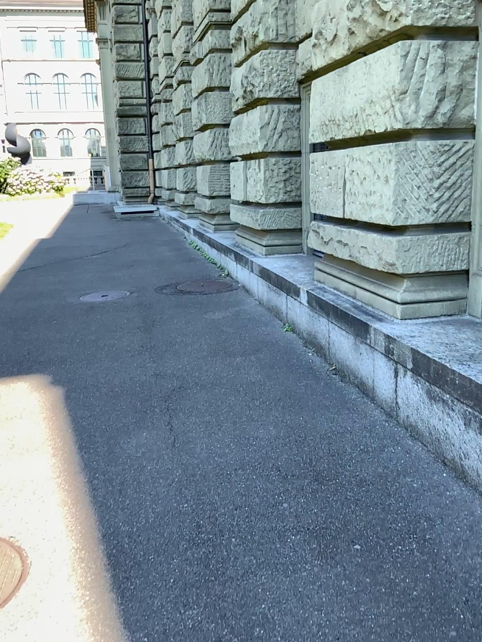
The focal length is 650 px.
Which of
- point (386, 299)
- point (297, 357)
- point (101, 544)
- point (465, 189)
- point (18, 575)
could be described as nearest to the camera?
point (18, 575)

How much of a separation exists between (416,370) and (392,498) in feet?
2.40

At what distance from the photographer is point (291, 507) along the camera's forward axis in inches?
106

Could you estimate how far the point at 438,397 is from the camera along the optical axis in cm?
301

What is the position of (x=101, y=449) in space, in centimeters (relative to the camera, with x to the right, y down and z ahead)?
(-72, 66, 338)

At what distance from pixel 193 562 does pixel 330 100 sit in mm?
3052

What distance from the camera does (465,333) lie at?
3358 millimetres

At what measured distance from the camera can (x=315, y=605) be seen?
2109mm

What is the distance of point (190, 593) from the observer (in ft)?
7.26

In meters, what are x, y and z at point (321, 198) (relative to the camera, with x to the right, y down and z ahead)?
(0.56, -0.86, 4.54)

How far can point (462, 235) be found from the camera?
12.0ft

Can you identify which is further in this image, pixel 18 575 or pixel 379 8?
pixel 379 8

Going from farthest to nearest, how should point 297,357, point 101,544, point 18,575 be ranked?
point 297,357
point 101,544
point 18,575

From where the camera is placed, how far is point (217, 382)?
13.9ft

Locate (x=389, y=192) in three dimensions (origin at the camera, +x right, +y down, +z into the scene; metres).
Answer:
(0.82, -0.71, 3.61)

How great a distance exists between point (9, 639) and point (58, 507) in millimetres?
793

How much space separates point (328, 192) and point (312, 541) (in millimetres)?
2627

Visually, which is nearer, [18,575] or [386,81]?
[18,575]

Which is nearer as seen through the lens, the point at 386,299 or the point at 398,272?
the point at 398,272

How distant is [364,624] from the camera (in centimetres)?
202

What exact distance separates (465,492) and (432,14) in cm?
240

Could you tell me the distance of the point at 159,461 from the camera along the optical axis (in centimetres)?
319

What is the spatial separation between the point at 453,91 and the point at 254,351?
2220 millimetres
